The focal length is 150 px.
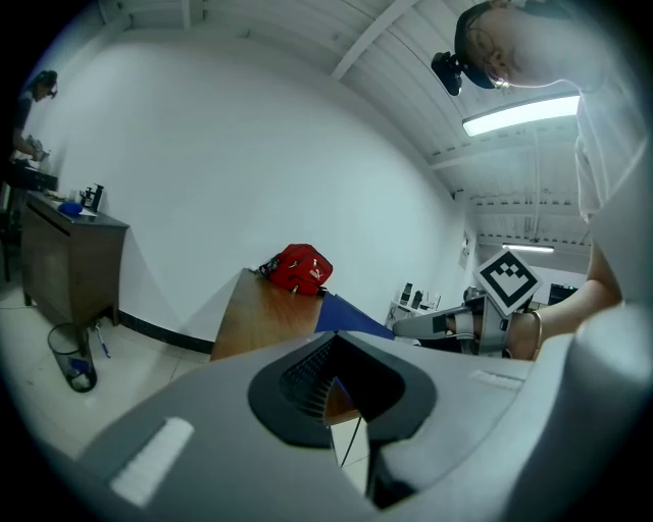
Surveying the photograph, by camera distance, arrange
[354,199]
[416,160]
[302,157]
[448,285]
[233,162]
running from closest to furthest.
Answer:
[233,162] < [302,157] < [354,199] < [416,160] < [448,285]

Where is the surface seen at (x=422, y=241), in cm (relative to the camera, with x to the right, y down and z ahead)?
(118.4, -24.0, 176.3)

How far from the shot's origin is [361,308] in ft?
4.647

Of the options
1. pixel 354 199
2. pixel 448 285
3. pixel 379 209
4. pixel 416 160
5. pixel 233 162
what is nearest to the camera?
pixel 233 162

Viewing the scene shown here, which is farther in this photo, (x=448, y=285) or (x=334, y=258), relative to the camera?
(x=448, y=285)

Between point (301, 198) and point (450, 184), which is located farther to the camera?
point (450, 184)

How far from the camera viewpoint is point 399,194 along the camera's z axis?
58.32 inches

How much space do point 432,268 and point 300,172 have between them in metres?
2.068

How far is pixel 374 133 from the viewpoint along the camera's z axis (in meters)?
1.260

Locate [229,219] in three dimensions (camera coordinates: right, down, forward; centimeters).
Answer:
(-63.2, -25.6, 85.9)

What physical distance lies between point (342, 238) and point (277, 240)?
0.512 m

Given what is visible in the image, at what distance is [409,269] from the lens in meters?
1.691

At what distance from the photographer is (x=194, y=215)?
757 mm

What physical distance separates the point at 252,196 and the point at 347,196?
0.725m

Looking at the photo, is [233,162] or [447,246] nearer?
[233,162]

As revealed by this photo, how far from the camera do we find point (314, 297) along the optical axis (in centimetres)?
88.7

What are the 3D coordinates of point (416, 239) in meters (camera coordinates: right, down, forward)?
(1.052, -0.253, 1.694)

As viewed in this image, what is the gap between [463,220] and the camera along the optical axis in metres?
1.989

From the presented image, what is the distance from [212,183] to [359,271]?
1302mm

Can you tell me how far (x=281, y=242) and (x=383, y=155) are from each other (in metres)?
1.316

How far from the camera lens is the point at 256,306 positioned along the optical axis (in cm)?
48.2

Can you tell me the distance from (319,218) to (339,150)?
62.2 centimetres

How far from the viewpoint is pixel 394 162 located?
1408 mm
